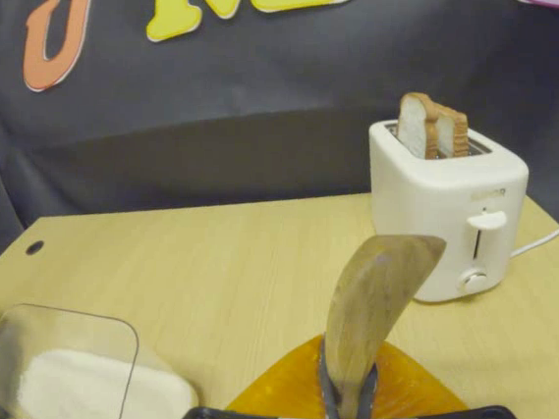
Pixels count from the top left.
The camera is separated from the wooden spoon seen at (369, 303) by 9.6 cm.
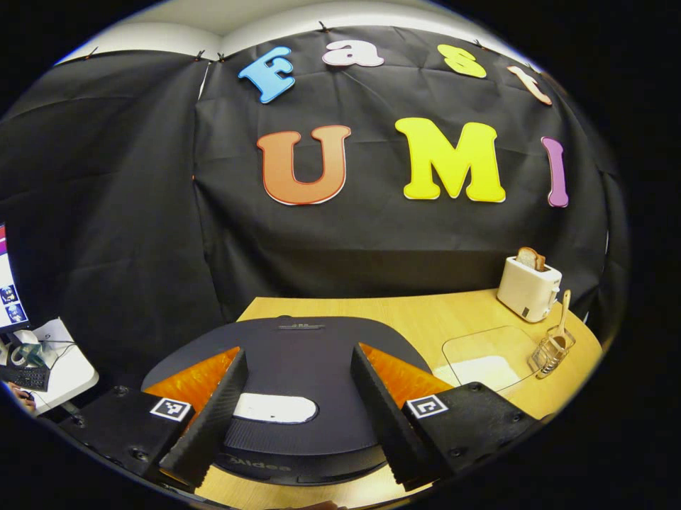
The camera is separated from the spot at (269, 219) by 67.3 cm.
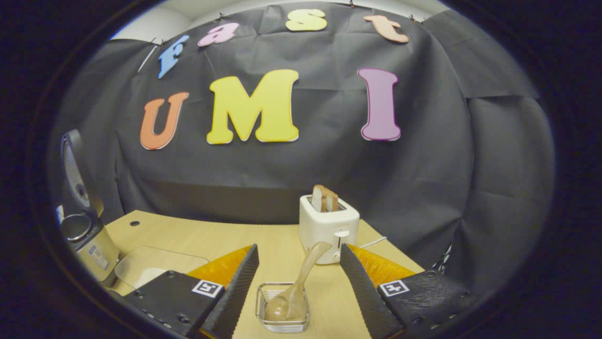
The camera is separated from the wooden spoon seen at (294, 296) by 18.0 cm.
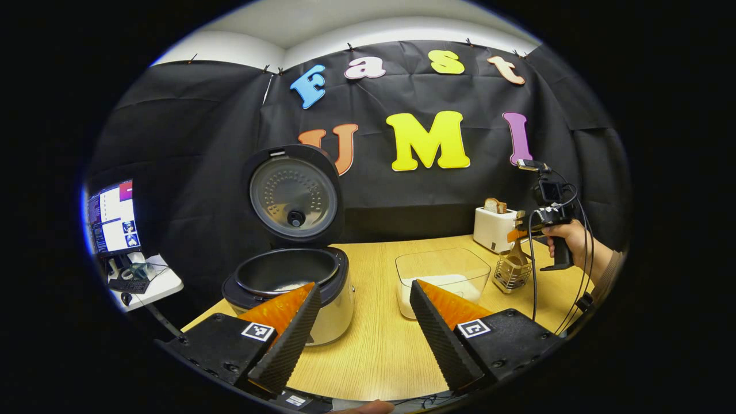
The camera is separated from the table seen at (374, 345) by 22.9 cm.
